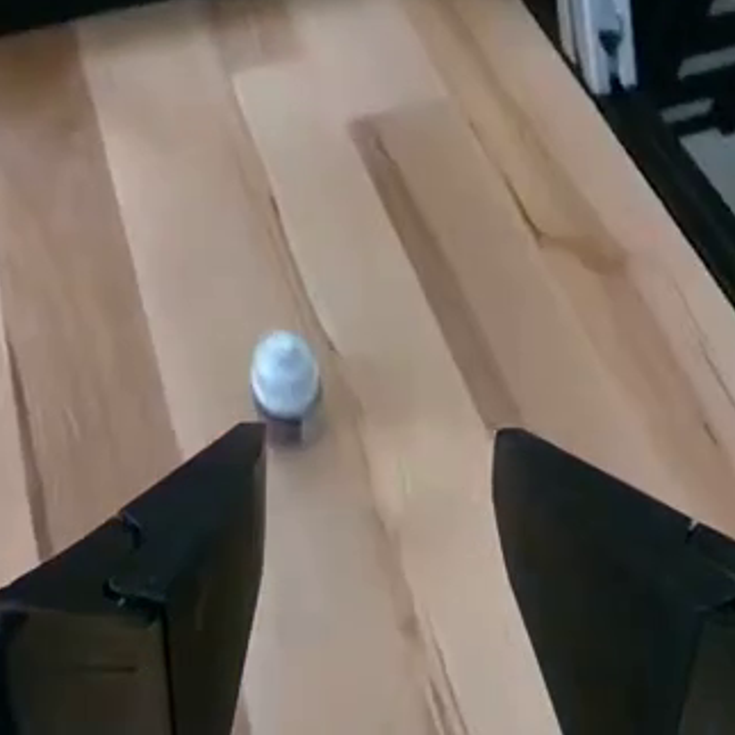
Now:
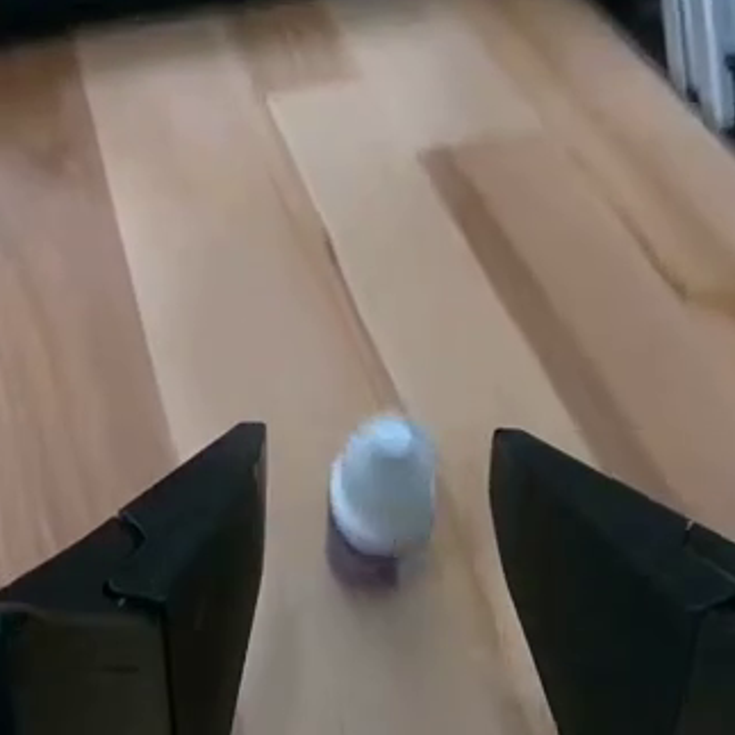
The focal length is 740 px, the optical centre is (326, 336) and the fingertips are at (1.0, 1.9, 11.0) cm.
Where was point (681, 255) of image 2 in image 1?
[544, 206]
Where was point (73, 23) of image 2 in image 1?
[74, 17]
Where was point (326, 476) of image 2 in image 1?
[248, 372]
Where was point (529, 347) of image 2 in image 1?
[420, 286]
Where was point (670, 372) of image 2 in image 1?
[521, 301]
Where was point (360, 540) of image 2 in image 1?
[272, 408]
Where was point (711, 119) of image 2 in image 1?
[590, 86]
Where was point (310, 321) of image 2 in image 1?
[257, 265]
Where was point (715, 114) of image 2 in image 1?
[593, 82]
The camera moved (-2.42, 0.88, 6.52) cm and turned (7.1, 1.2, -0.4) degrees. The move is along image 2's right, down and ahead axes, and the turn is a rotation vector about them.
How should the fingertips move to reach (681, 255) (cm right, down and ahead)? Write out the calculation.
Match in image 1: (544, 206)
Lens distortion: small
With the camera's turn undone = (544, 206) rotated by (-7.1, -1.2, 0.4) degrees = (525, 301)
Parallax in x = 525 - 681 = -156 px
Pixels from centre = 525 - 326 = 199 px
Depth = (focal length · move right - pixels from centre · move ahead) / parallax = (740 · (-2.42) - 199 · 6.52) / (-156) = (-1790.8 - 1297.48) / (-156) = -3088.28 / (-156) = 19.8 cm
Right of the camera = (x - centre x) · depth / focal length = (681 - 326) · 19.8 / 740 = 9.5 cm
Down from the camera = (y - centre y) · depth / focal length = (255 - 336) · 19.8 / 740 = -2.2 cm
Offset = (right, down, depth) - fingertips = (9.5, -2.2, 19.8) - (1.0, 1.9, 11.0) = (8.5, -4.1, 8.8) cm
If I closed now, would that point be between the fingertips? no
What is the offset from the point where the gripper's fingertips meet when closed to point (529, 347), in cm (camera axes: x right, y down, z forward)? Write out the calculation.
Match in image 1: (420, 286)
Lens distortion: small
With the camera's turn undone = (420, 286) rotated by (-7.1, -1.2, 0.4) degrees = (404, 378)
Parallax in x = 404 - 529 = -125 px
Pixels from centre = 404 - 326 = 78 px
Depth = (focal length · move right - pixels from centre · move ahead) / parallax = (740 · (-2.42) - 78 · 6.52) / (-125) = (-1790.8 - 508.56) / (-125) = -2299.36 / (-125) = 18.4 cm
Right of the camera = (x - centre x) · depth / focal length = (529 - 326) · 18.4 / 740 = 5.0 cm
Down from the camera = (y - centre y) · depth / focal length = (347 - 336) · 18.4 / 740 = 0.3 cm
Offset = (right, down, depth) - fingertips = (5.0, 0.3, 18.4) - (1.0, 1.9, 11.0) = (4.0, -1.6, 7.4) cm
If I closed now, would that point be between the fingertips? no
